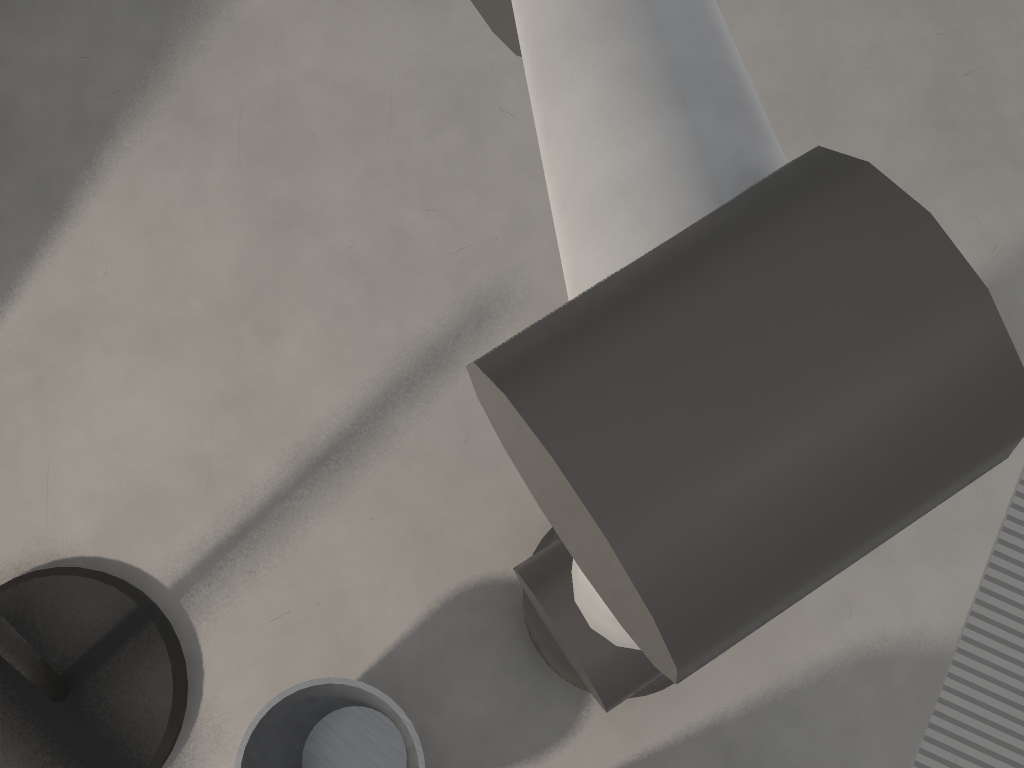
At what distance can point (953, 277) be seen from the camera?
24.3 centimetres

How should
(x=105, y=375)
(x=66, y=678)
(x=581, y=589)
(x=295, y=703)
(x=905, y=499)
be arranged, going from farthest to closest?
(x=105, y=375) → (x=66, y=678) → (x=295, y=703) → (x=581, y=589) → (x=905, y=499)

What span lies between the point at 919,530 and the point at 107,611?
46.5 centimetres

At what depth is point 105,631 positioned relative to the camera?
698mm

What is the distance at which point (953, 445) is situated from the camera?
251 millimetres

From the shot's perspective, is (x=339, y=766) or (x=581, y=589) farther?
(x=339, y=766)

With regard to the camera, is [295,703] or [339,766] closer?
[295,703]

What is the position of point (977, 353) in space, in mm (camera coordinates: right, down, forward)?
(91, -6, 245)

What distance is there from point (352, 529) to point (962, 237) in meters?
0.409

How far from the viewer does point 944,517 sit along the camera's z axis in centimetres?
73.2

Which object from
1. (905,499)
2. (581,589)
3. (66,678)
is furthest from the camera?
(66,678)

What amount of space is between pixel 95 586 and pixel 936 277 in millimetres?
573

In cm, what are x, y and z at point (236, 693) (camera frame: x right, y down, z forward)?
(-15.5, 17.4, 70.8)

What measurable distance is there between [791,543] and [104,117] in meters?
0.652

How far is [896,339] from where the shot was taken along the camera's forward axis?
0.241 meters

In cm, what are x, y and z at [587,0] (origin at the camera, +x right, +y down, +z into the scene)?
(2.2, -11.0, 36.1)

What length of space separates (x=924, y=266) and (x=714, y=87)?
0.099m

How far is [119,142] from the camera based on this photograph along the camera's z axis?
781 mm

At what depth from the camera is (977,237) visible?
0.769 meters

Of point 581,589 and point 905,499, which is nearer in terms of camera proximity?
point 905,499

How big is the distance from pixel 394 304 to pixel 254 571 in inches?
6.99

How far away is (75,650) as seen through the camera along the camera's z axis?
0.696 m

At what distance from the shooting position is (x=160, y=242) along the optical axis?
766 millimetres
